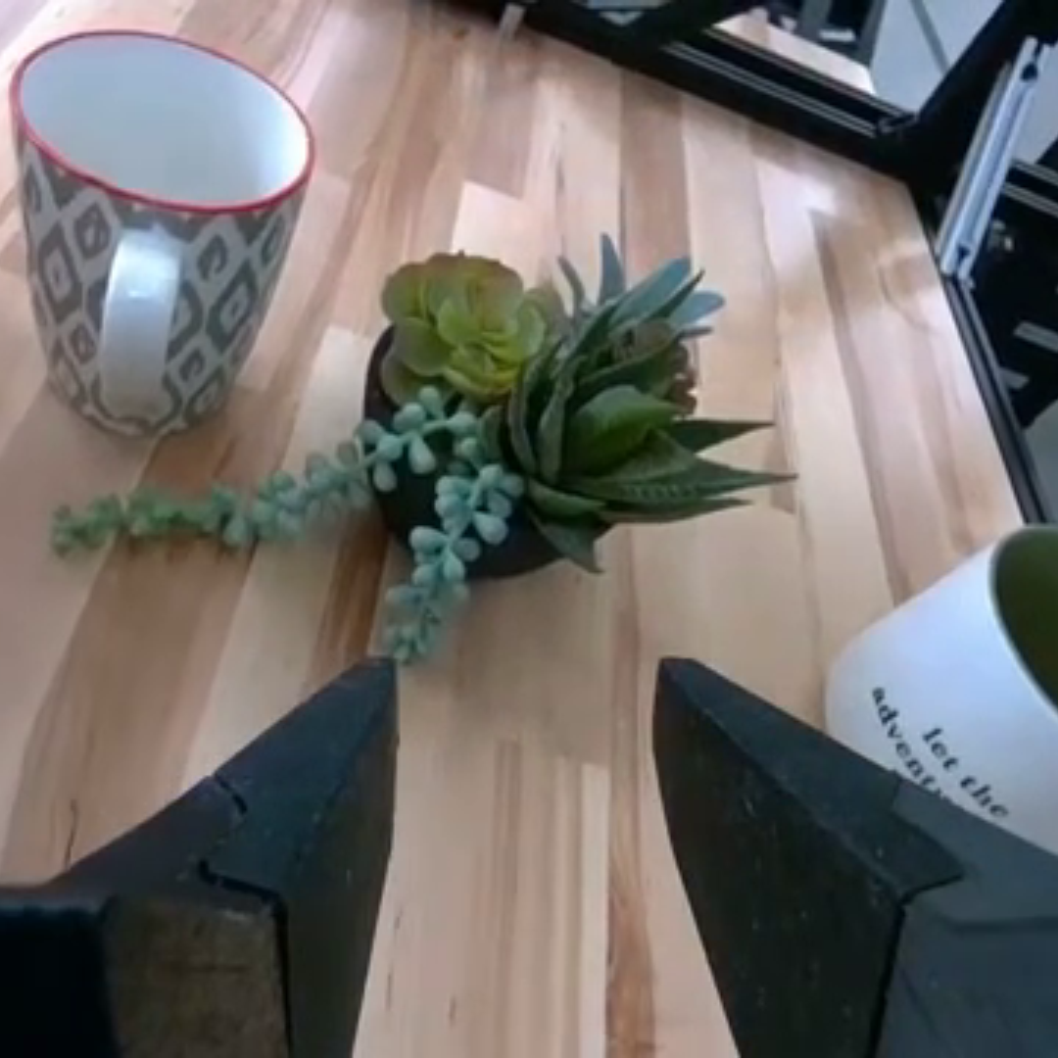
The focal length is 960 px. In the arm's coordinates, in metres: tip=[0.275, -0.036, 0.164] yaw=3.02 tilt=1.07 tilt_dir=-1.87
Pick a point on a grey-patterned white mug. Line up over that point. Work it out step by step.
Grey-patterned white mug: at (163, 142)
Spot straight below the gripper: (279, 1040)
Gap right in the image ≈ -0.082 m
Gap up in the image ≈ 0.239 m
Image right, in the arm's axes = (cos(yaw), sin(yaw)) = (cos(3.02), sin(3.02)) = (-0.993, 0.121)
Image up, in the arm's axes = (-sin(yaw), cos(yaw)) = (-0.121, -0.993)
Move = gap right · image right + gap up · image up = -0.082 · (-0.993, 0.121) + 0.239 · (-0.121, -0.993) = (0.053, -0.247) m
Target = tip + move = (0.275, -0.036) + (0.053, -0.247) = (0.328, -0.283) m
Length of the move = √(0.053² + (-0.247)²) = 0.253 m
Lined up to begin with (within 0.02 m)? 0.253 ≥ 0.02, so no
